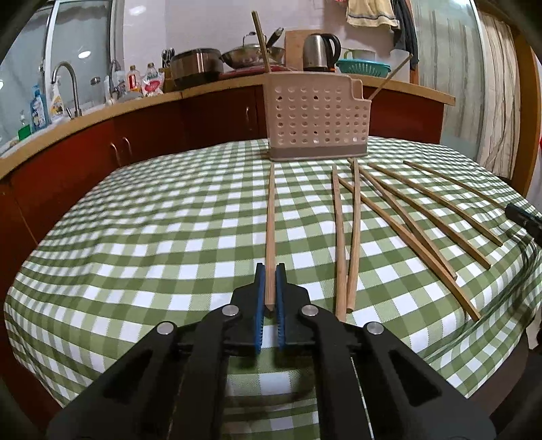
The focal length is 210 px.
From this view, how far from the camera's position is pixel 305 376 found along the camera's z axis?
0.08m

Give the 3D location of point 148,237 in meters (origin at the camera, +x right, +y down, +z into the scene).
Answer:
(-0.121, 0.018, 0.182)

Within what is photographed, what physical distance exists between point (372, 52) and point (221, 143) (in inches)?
35.76

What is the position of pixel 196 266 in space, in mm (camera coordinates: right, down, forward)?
(-57, 37, 151)

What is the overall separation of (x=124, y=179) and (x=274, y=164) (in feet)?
1.04

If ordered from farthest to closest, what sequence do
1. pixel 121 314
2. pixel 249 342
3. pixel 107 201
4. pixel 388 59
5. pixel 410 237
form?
pixel 388 59 > pixel 107 201 > pixel 410 237 > pixel 121 314 > pixel 249 342

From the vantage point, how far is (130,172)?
394 millimetres

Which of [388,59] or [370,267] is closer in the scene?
[370,267]

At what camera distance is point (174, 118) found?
2.521 feet

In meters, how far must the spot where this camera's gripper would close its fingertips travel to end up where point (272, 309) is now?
0.03

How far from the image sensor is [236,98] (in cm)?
72.4

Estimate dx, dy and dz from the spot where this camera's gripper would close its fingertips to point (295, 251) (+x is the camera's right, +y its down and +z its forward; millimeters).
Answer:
(19, -9, 28)

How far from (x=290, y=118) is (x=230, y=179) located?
131mm

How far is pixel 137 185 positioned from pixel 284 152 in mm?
262

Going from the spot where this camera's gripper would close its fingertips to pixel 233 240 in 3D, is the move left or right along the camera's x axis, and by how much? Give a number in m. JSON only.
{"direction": "left", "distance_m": 0.032}

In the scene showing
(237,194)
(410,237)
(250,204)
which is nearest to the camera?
(410,237)

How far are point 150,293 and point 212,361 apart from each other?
0.11 metres

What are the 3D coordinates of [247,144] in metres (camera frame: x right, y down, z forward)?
(-0.054, -0.169, 0.453)

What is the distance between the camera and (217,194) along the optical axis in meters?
0.25

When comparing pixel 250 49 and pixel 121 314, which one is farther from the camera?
pixel 250 49

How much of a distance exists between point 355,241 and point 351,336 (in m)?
0.10

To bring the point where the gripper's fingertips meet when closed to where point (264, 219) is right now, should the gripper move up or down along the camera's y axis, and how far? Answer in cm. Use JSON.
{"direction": "up", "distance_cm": 3.4}

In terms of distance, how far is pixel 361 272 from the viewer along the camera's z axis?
13.6 cm

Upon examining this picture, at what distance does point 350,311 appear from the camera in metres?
0.11

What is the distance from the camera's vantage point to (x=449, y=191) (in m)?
0.23

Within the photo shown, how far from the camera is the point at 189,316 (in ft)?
0.37

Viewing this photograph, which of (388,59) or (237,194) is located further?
(388,59)
